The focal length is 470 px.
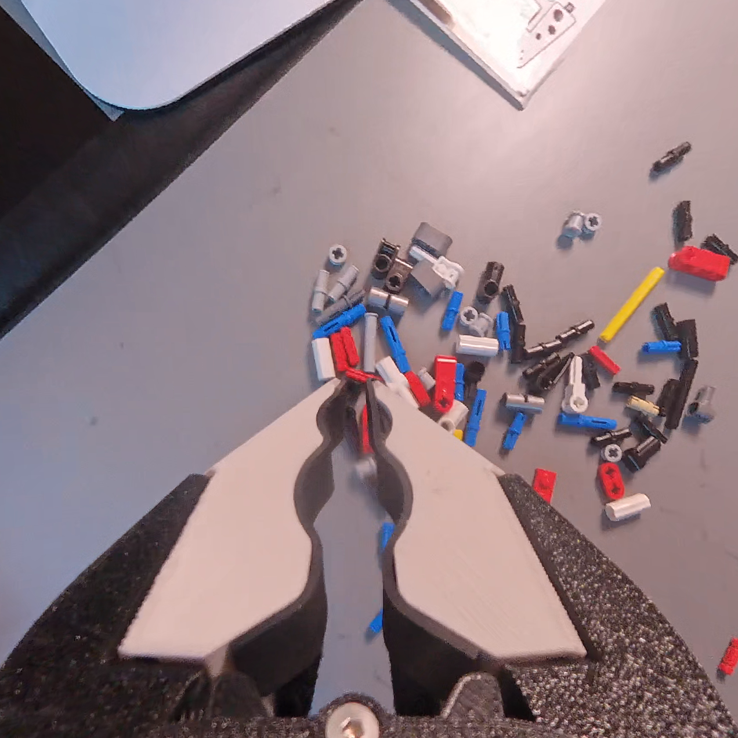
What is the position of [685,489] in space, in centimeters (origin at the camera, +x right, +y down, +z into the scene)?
(13.8, 5.5, 19.9)

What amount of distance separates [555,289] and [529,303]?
0.013 m

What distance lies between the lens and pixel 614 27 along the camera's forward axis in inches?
9.03

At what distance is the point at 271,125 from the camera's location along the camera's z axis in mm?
211

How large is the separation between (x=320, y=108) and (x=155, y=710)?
0.220 m

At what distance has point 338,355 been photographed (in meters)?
0.194

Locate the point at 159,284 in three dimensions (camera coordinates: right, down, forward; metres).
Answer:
(-0.086, -0.032, 0.197)

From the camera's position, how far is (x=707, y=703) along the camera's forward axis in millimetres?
53

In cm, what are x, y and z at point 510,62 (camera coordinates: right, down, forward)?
(6.0, -12.6, 22.1)

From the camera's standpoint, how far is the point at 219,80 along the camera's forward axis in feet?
0.699

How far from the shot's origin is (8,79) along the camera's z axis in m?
0.206

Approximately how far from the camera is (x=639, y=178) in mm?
220

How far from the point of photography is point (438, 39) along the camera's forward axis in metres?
0.223

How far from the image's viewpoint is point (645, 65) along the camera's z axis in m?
0.228
